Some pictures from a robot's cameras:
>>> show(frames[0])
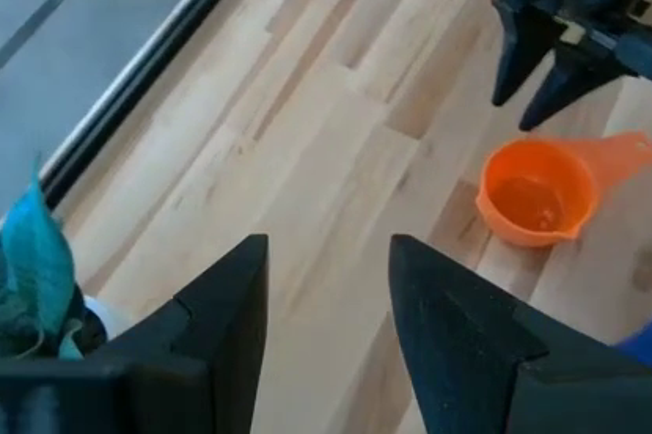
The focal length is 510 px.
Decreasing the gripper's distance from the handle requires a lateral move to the right.
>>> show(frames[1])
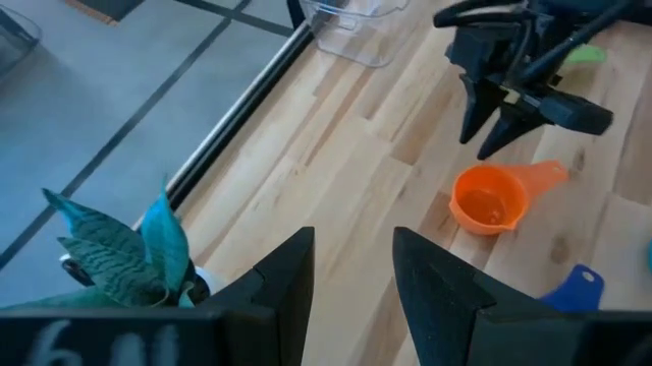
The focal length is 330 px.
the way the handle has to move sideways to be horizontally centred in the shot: left.
